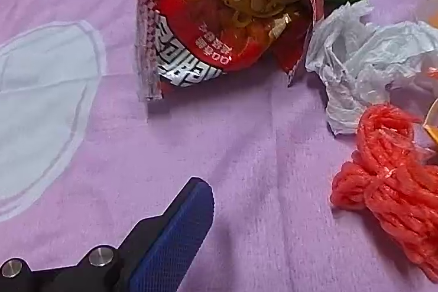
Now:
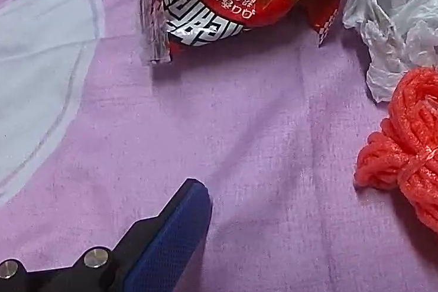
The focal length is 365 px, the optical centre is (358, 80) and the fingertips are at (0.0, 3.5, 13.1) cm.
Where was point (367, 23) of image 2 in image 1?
[325, 67]
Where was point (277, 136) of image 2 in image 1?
[249, 161]
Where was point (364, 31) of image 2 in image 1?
[322, 74]
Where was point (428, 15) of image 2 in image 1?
[376, 59]
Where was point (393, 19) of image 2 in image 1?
[347, 63]
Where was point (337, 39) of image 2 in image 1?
[303, 80]
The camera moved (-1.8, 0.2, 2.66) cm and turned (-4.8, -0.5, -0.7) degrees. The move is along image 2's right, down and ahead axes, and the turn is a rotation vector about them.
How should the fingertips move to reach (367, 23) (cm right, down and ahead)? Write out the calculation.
Same point in image 1: (325, 67)
Lens distortion: small
Corrected for the turn = (325, 67) rotated by (4.8, 0.5, 0.7) degrees = (328, 36)
Parallax in x = 328 - 367 = -39 px
Pixels from centre = 328 - 358 = -30 px
Depth = (focal length * move right - pixels from centre * move ahead) / parallax = (365 * (-1.8) - (-30) * 2.66) / (-39) = (-657 - (-79.8)) / (-39) = -577.2 / (-39) = 14.8 cm
Right of the camera = (x - centre x) * depth / focal length = (367 - 358) * 14.8 / 365 = 0.4 cm
Down from the camera = (y - centre y) * depth / focal length = (23 - 80) * 14.8 / 365 = -2.3 cm
Offset = (right, down, depth) - fingertips = (0.4, -2.3, 14.8) - (0.0, 3.5, 13.1) = (0.4, -5.8, 1.7) cm
Would closing now pinch that exact spot? no
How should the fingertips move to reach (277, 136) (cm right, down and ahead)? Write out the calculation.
Same point in image 1: (249, 161)
Lens distortion: too large to triangulate
Estimated depth ≈ 14.0 cm
Right of the camera = (x - centre x) * depth / focal length = (277 - 358) * 14.0 / 365 = -3.1 cm
Down from the camera = (y - centre y) * depth / focal length = (136 - 80) * 14.0 / 365 = 2.1 cm
Offset = (right, down, depth) - fingertips = (-3.1, 2.1, 14.0) - (0.0, 3.5, 13.1) = (-3.1, -1.4, 0.9) cm
Would closing now pinch that exact spot? maybe
